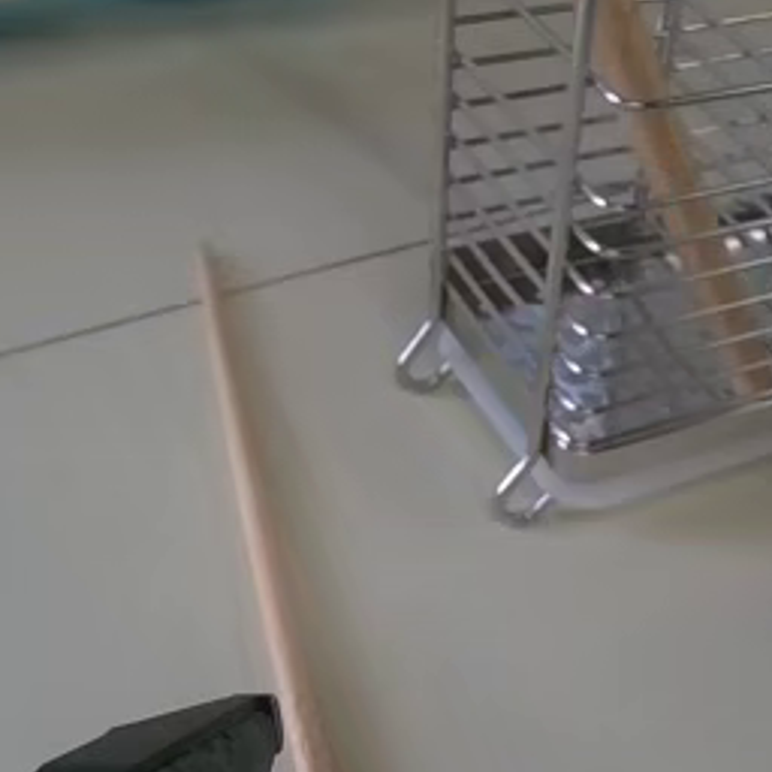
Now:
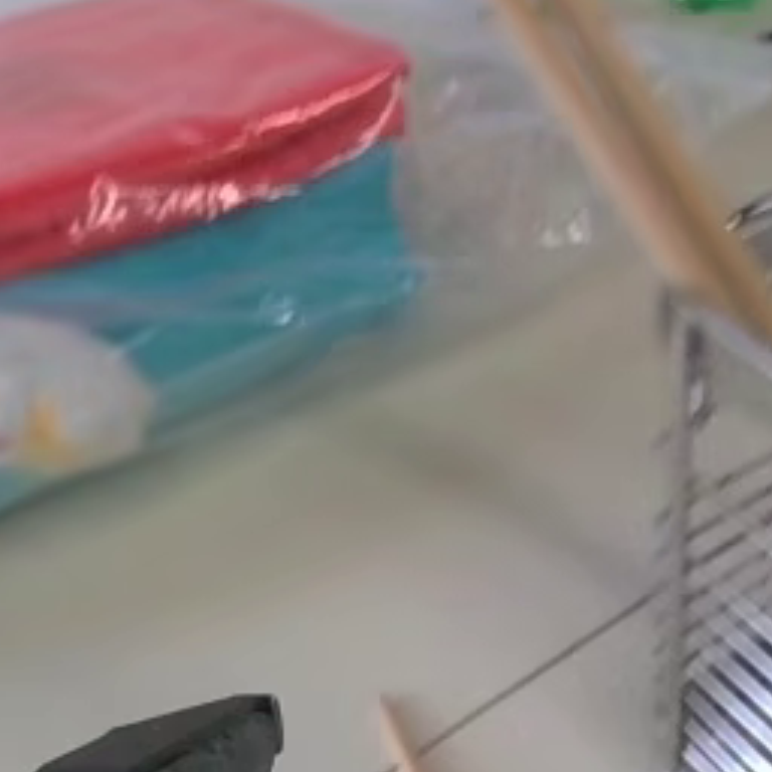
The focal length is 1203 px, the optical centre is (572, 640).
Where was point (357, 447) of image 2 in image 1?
[247, 68]
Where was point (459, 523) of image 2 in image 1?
[323, 141]
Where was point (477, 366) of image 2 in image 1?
[382, 31]
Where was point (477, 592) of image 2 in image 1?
[321, 192]
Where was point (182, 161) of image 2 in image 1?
out of view
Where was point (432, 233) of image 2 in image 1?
out of view
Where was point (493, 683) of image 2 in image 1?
[310, 257]
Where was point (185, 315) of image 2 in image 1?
out of view
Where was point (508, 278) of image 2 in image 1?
out of view
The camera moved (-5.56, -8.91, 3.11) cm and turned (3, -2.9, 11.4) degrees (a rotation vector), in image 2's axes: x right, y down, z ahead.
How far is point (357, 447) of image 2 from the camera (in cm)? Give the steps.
Same point in image 1: (247, 68)
Lens distortion: small
With the camera's turn undone = (247, 68) rotated by (-3, 2.9, -11.4) degrees = (221, 217)
Shift in y = 217 - 447 = -230 px
Pixels from centre = 217 - 640 = -423 px
Depth = (focal length * move down - pixels from centre * move ahead) / shift = (1203 * (-8.91) - (-423) * 3.11) / (-230) = (-10718.73 - (-1315.53)) / (-230) = -9403.2 / (-230) = 40.9 cm
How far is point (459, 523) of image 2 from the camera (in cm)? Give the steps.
Same point in image 1: (323, 141)
Lens distortion: small
With the camera's turn undone = (323, 141) rotated by (-3, 2.9, -11.4) degrees = (305, 269)
Shift in y = 269 - 523 = -254 px
Pixels from centre = 269 - 640 = -371 px
Depth = (focal length * move down - pixels from centre * move ahead) / shift = (1203 * (-8.91) - (-371) * 3.11) / (-254) = (-10718.73 - (-1153.81)) / (-254) = -9564.92 / (-254) = 37.7 cm
